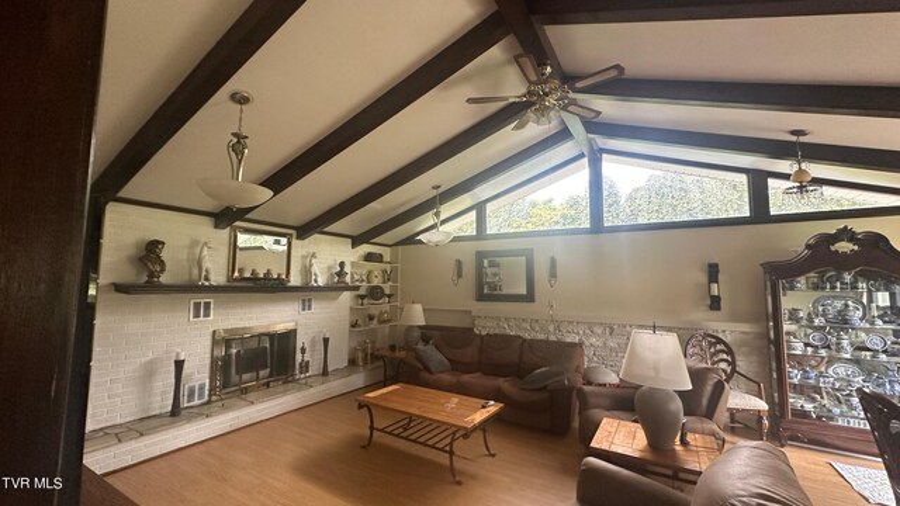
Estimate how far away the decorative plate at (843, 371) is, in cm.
344.3
